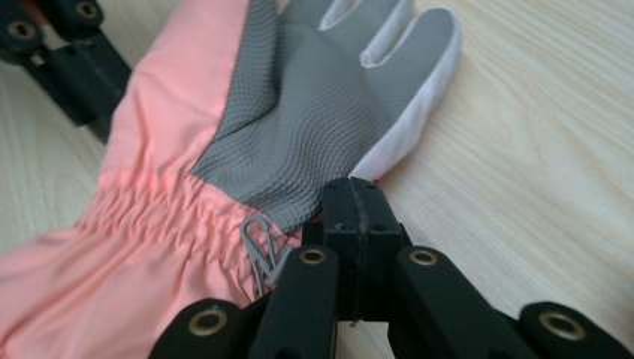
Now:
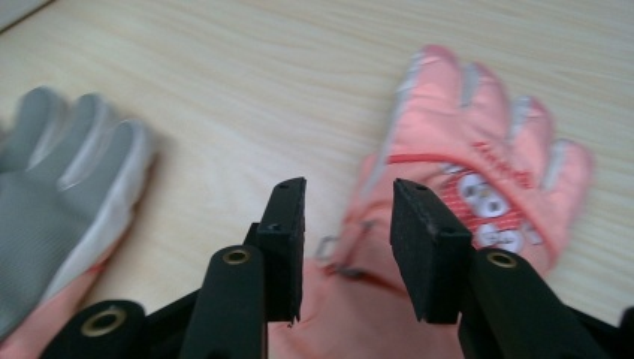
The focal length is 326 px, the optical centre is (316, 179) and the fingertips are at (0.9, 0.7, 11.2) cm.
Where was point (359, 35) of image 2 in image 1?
out of view
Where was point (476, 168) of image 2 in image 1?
out of view
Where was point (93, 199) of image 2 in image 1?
[396, 92]
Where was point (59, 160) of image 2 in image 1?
[356, 30]
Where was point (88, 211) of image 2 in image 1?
[389, 105]
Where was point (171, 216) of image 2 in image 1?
[454, 148]
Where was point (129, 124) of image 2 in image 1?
[448, 13]
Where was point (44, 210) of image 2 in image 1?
[351, 82]
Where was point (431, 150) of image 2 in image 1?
out of view
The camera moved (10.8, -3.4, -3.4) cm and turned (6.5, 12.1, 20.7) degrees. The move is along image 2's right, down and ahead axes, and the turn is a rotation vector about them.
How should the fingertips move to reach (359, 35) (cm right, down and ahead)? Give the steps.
Match in image 1: out of view, so can't triangulate
Depth ≈ 25.9 cm
Right of the camera = (x - centre x) × depth / focal length = (359 - 316) × 25.9 / 326 = 3.4 cm
Down from the camera = (y - centre y) × depth / focal length = (35 - 179) × 25.9 / 326 = -11.4 cm
From the fingertips = (right, down, depth) - fingertips = (3.4, -11.4, 25.9) - (0.9, 0.7, 11.2) = (2.5, -12.1, 14.7) cm
Between the fingers? no
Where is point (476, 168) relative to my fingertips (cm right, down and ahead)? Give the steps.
Match in image 1: out of view, so can't triangulate
Depth ≈ 14.3 cm
Right of the camera = (x - centre x) × depth / focal length = (476 - 316) × 14.3 / 326 = 7.0 cm
Down from the camera = (y - centre y) × depth / focal length = (168 - 179) × 14.3 / 326 = -0.5 cm
From the fingertips = (right, down, depth) - fingertips = (7.0, -0.5, 14.3) - (0.9, 0.7, 11.2) = (6.1, -1.2, 3.1) cm
Between the fingers? no
